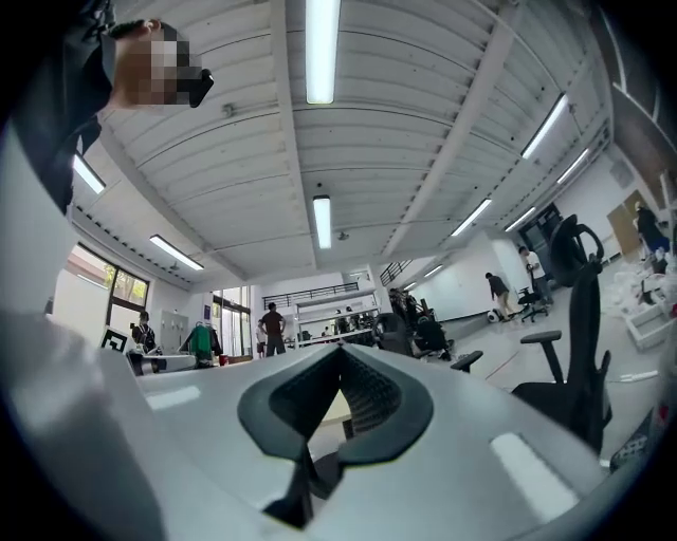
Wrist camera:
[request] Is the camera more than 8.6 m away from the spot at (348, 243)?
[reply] no
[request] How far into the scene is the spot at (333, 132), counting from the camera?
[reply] 1.34 m
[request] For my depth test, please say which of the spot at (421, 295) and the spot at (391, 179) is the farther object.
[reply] the spot at (421, 295)
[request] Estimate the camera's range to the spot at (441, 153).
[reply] 1.63 m
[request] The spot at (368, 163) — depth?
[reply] 1.76 m
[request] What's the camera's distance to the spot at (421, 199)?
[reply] 2.31 m
